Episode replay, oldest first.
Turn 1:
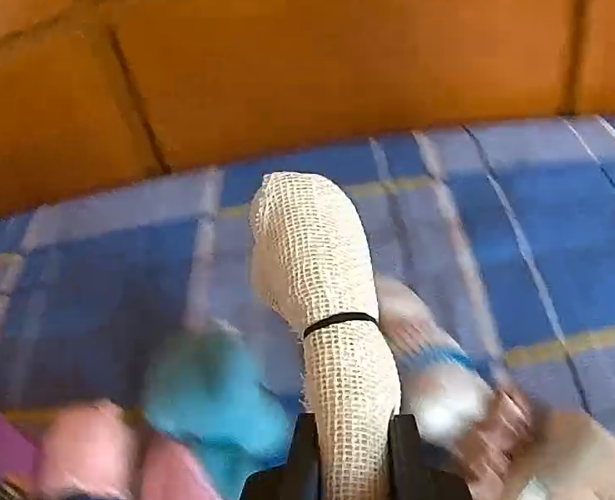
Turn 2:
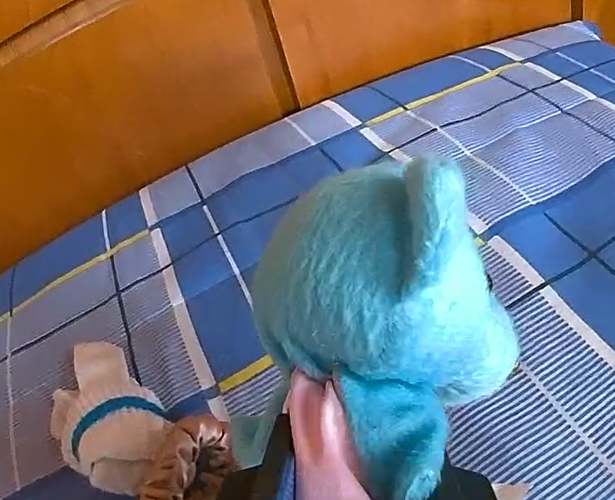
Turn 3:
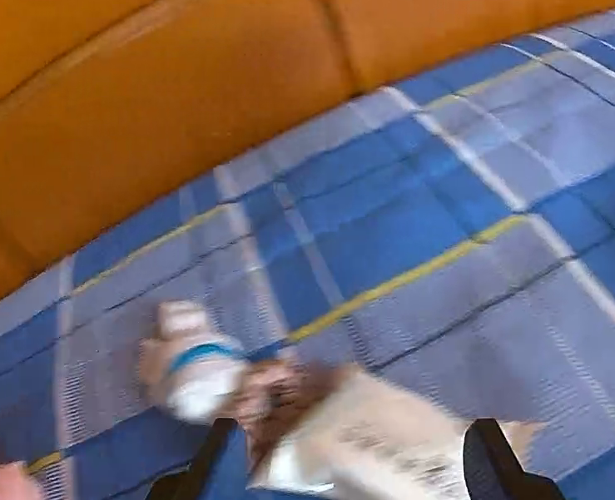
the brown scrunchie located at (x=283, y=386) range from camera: 0.24 m
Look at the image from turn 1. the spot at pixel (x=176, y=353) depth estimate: 0.22 m
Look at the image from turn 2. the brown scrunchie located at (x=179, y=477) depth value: 0.17 m
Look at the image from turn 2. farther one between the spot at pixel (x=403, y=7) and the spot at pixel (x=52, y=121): the spot at pixel (x=403, y=7)
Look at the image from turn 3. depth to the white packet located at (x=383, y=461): 0.18 m
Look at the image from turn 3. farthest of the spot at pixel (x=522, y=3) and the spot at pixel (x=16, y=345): the spot at pixel (x=522, y=3)
